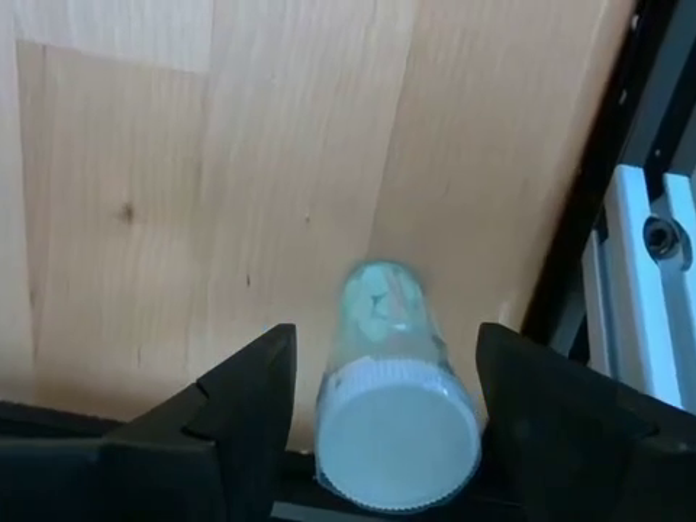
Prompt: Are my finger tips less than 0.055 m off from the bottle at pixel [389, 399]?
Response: Yes.

